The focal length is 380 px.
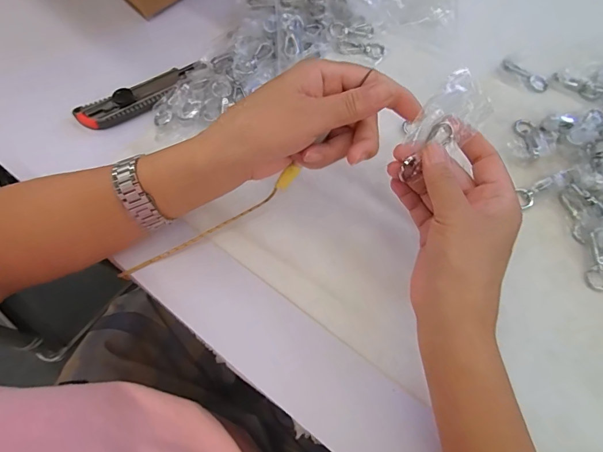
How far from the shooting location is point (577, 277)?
353 millimetres

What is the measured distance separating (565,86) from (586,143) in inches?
3.42

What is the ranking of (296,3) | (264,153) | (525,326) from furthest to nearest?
(296,3) > (525,326) > (264,153)

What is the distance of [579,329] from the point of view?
335 mm

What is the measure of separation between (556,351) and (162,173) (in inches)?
14.34

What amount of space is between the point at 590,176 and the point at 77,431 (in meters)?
0.482

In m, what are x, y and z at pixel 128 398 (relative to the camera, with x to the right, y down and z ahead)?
(-0.148, 0.147, 0.321)

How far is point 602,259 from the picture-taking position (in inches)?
13.68

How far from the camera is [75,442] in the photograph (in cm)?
25.5

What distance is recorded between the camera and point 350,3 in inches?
18.36

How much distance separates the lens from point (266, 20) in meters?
0.445

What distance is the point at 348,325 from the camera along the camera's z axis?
0.336 meters

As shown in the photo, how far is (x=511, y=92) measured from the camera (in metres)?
0.433

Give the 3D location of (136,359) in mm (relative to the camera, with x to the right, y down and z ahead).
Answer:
(-201, 163, 461)

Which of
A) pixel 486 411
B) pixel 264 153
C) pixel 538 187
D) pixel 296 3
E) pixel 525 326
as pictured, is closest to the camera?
pixel 486 411

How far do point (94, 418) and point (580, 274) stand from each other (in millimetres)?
433

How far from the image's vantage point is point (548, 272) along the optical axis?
1.170 ft

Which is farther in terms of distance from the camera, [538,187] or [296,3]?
[296,3]

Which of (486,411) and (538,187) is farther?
(538,187)

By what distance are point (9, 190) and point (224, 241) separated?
183mm

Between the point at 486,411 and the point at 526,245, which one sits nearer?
the point at 486,411

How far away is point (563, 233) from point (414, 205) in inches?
6.19

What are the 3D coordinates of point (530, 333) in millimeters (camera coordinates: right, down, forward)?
(203, 96, 334)
